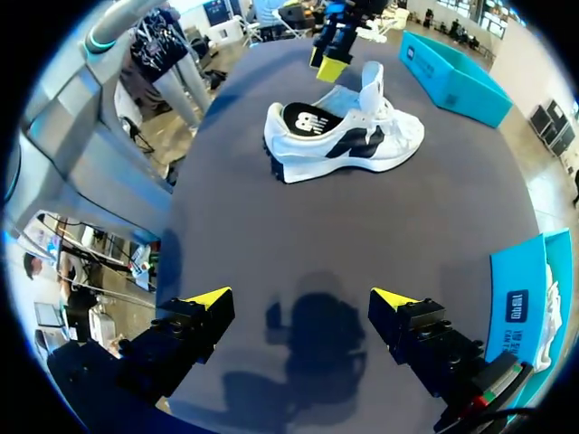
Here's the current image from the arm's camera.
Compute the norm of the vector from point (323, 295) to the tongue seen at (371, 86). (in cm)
About 27.9 cm apart.
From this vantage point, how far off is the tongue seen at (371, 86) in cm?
17.3 cm.
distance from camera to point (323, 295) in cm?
Roughly 24.9 cm.
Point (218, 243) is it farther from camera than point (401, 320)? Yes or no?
yes
